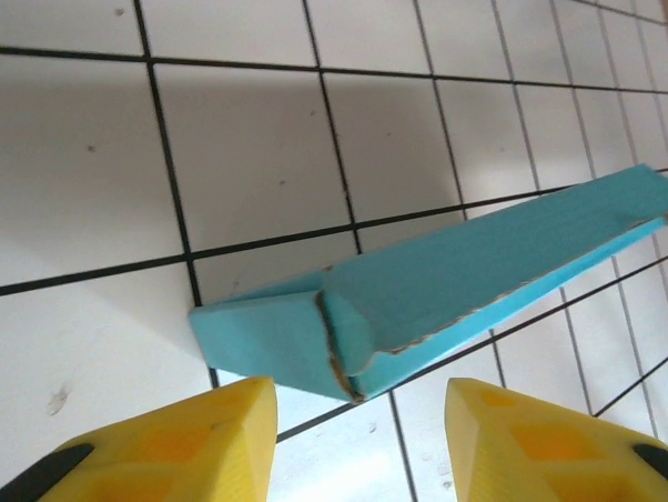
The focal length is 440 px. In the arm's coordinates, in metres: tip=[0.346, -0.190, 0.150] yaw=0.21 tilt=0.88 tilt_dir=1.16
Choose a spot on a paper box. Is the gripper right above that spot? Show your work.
Paper box: pixel (344, 330)
Where the gripper would land: (335, 393)
Error right in the image ~ -0.001 m
Error up in the image ~ 0.015 m
Image right, in the arm's axes = (cos(yaw), sin(yaw)) = (cos(0.21), sin(0.21)) = (0.978, 0.208)
Image up, in the arm's axes = (-sin(yaw), cos(yaw)) = (-0.208, 0.978)
Move = error right * image right + error up * image up = -0.001 * (0.978, 0.208) + 0.015 * (-0.208, 0.978) = (-0.004, 0.014) m
Goal = tip + move = (0.346, -0.190) + (-0.004, 0.014) = (0.342, -0.176) m
Distance to move = sqrt((-0.004)**2 + 0.014**2) = 0.015 m
Lined up (within 0.02 m)? 0.015 < 0.02, so yes
